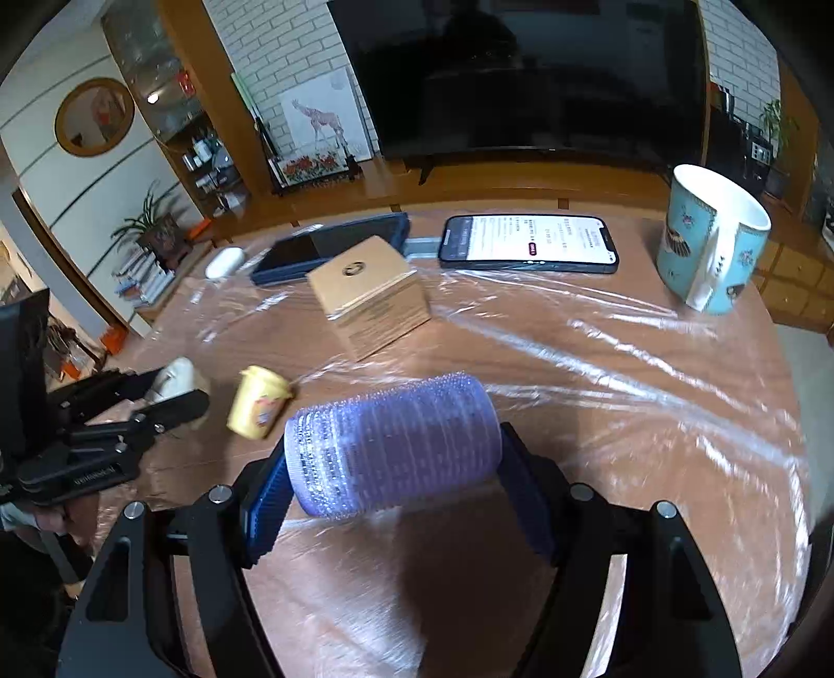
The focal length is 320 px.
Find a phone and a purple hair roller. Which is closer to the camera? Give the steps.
Phone: pixel (574, 243), depth: about 21.3 cm
Purple hair roller: pixel (421, 438), depth: about 9.7 cm
Compare the depths: 9.7 < 21.3
Answer: purple hair roller
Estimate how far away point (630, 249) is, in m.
0.205
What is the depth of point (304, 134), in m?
1.310
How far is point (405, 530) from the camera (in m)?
0.141
